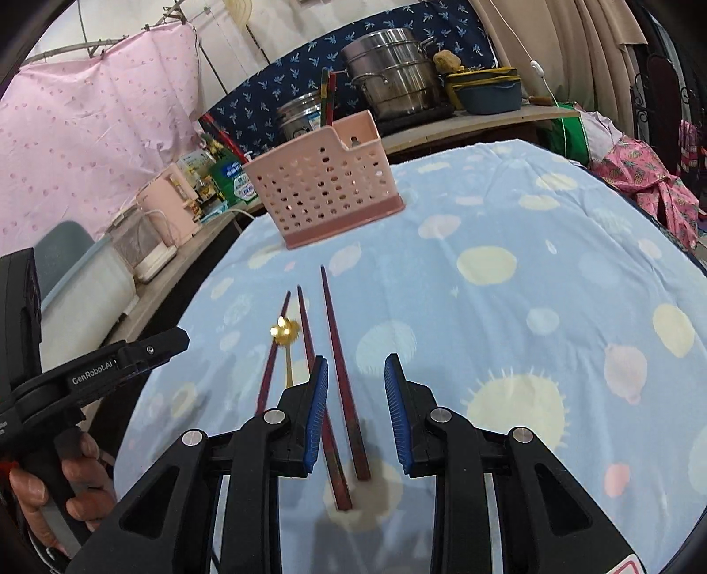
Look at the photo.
Can you see whether the small gold spoon at column 286, row 332 or the blue-yellow box at column 486, row 91 is farther from the camera?
=> The blue-yellow box.
Work out how far point column 336, row 138 is from the camera's viewpoint.
=> 296 millimeters.
Depth-wise, which is further back, point column 278, row 361 or the pink perforated utensil holder at column 325, row 186?
=> The pink perforated utensil holder at column 325, row 186.
Work out whether point column 269, row 326 or point column 155, row 268 is the more distant one.
=> Point column 155, row 268.
